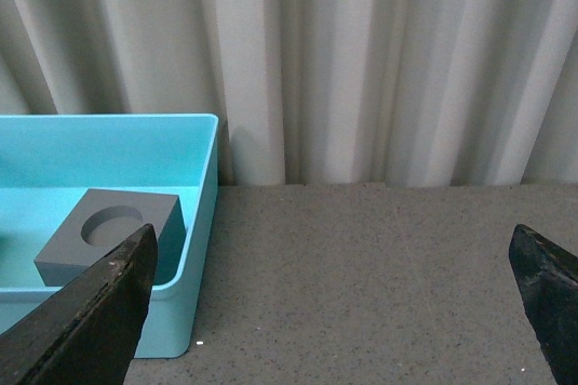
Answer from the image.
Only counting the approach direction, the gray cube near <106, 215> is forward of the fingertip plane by 0.226 meters.
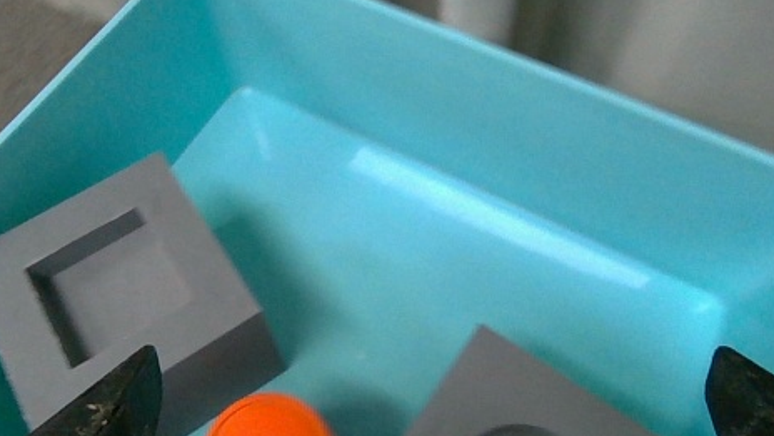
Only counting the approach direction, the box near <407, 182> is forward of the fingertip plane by 0.252 meters.
